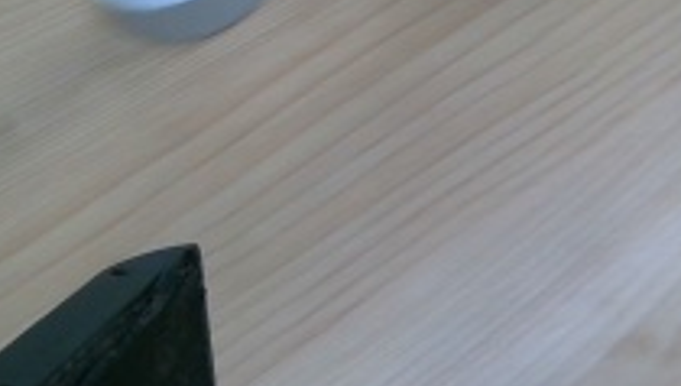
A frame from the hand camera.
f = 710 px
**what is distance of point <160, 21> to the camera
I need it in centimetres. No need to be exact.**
23 centimetres

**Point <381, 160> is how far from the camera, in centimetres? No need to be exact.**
19 centimetres

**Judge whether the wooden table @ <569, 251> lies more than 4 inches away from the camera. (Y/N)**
Y

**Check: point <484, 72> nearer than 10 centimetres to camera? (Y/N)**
N

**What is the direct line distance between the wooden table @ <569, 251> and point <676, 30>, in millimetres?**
75 millimetres

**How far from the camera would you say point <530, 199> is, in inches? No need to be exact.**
7 inches

